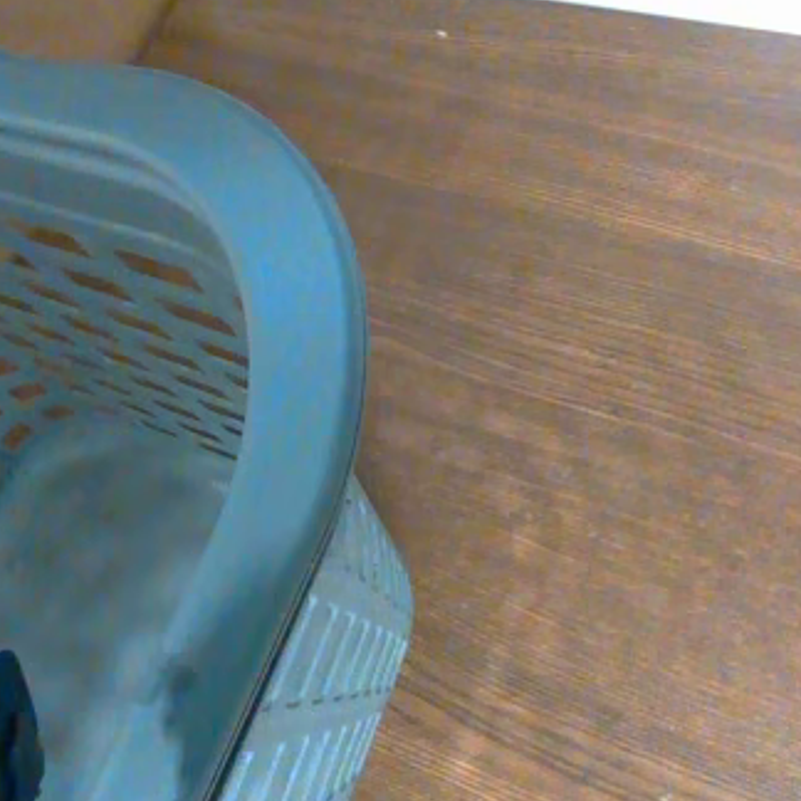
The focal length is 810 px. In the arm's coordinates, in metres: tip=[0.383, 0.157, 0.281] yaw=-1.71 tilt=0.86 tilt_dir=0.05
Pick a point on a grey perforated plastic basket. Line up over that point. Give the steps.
Grey perforated plastic basket: at (3, 364)
Going straight down, the gripper lands at: (568, 720)
Gap right in the picture: about -0.237 m
Gap up in the picture: about 0.147 m
Picture right, in the arm's axes = (cos(yaw), sin(yaw)) = (cos(-1.71), sin(-1.71)) = (-0.139, -0.990)
Picture up, in the arm's axes = (-sin(yaw), cos(yaw)) = (0.990, -0.139)
Move = gap right * picture right + gap up * picture up = -0.237 * (-0.139, -0.990) + 0.147 * (0.990, -0.139) = (0.178, 0.214) m
Target = tip + move = (0.383, 0.157) + (0.178, 0.214) = (0.561, 0.371) m
Length of the move = sqrt(0.178^2 + 0.214^2) = 0.278 m
Lined up before the move (within 0.02 m)? 0.278 >= 0.02, so no
